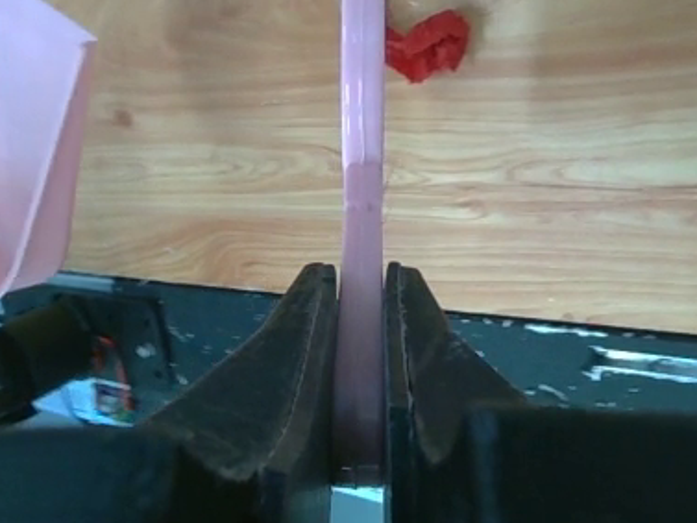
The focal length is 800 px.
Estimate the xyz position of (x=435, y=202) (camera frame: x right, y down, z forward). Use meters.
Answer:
(0.045, -0.031, 0.408)

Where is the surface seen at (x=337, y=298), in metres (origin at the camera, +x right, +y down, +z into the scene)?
(-0.002, 0.005, 0.122)

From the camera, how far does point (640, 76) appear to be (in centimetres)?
32.7

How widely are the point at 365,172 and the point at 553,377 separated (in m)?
0.264

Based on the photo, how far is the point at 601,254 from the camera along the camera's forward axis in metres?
0.365

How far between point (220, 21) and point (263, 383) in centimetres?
39.5

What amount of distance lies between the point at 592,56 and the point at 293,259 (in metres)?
0.219

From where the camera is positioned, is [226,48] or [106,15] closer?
[226,48]

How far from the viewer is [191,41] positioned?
467mm

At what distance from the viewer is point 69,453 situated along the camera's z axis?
0.112 ft

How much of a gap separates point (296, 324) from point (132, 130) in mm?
448

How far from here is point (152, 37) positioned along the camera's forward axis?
485 mm

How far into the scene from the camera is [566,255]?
37.7 cm

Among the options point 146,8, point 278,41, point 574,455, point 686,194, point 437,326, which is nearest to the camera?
point 574,455

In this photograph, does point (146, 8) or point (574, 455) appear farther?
point (146, 8)

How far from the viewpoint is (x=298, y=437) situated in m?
0.073

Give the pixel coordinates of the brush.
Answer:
(363, 78)

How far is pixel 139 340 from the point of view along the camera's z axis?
1.941 ft
